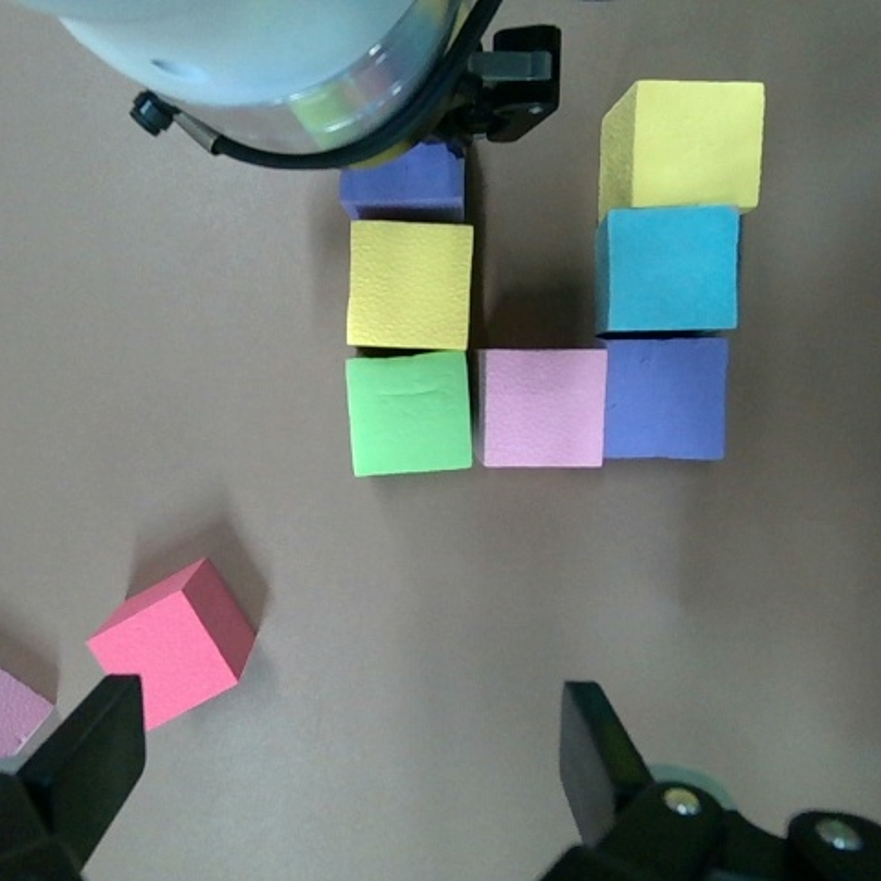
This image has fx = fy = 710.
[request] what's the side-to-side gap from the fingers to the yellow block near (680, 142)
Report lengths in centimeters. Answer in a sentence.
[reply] I'd say 14.6cm to the right.
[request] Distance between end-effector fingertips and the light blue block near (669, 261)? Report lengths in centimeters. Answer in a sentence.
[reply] It's 27.7cm.
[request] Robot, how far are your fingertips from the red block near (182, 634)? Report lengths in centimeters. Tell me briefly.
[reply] roughly 23.6cm
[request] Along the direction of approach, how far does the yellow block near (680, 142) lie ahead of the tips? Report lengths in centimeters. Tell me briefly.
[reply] Around 19.5cm to go.
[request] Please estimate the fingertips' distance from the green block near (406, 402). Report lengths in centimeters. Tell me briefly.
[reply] roughly 21.2cm
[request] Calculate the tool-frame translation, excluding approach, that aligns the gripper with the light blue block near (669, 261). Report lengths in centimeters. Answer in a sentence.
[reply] Move 14.2cm to the right and 13.7cm up.
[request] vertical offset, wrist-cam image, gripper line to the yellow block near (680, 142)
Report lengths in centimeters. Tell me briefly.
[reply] About 19.4cm up.
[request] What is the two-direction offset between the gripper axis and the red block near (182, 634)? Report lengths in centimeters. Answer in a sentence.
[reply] Shift 10.4cm to the left and 5.4cm down.
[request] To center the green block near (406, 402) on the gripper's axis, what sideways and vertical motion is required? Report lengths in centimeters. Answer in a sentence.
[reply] Move 1.4cm to the right and 6.8cm up.
